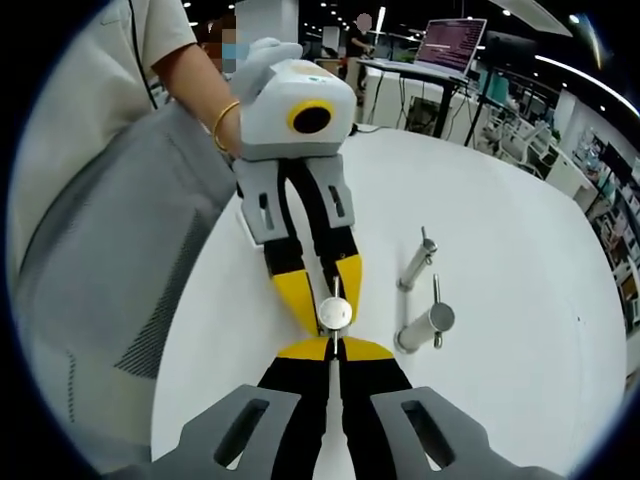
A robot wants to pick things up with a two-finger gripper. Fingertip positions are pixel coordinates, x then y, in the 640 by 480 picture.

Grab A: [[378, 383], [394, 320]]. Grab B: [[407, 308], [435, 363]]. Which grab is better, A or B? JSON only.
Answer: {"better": "B", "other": "slips"}

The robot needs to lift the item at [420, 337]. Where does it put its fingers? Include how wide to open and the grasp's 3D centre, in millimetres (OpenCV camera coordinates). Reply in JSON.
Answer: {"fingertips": [[392, 324], [449, 341]], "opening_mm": 49, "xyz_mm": [67, 65, 135]}

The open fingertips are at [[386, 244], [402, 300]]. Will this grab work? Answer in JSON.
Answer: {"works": false, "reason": "slips"}

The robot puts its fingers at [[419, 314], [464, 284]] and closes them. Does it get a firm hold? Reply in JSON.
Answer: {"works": false, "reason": "misses"}

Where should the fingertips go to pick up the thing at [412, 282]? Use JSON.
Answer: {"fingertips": [[391, 281], [438, 255]]}

